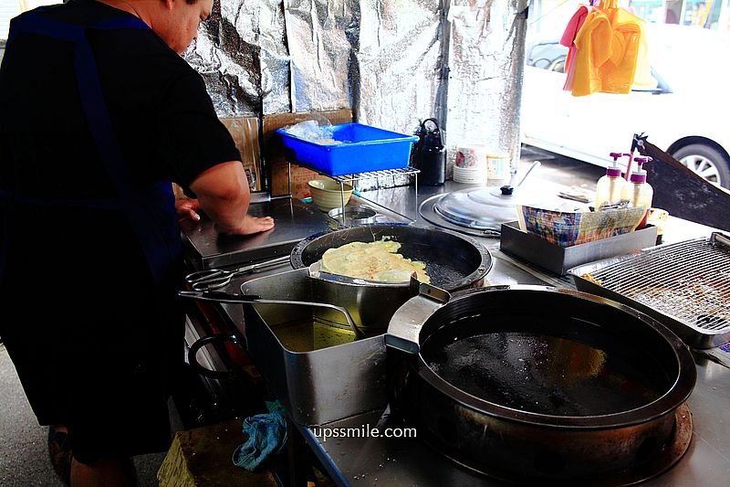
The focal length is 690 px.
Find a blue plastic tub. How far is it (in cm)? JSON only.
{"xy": [351, 149], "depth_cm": 192.4}
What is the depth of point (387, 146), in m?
2.000
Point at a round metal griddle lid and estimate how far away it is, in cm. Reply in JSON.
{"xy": [480, 206], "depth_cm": 200.5}
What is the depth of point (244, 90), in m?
2.112
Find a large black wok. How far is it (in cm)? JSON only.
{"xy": [542, 384], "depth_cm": 107.6}
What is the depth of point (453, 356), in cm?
112.6
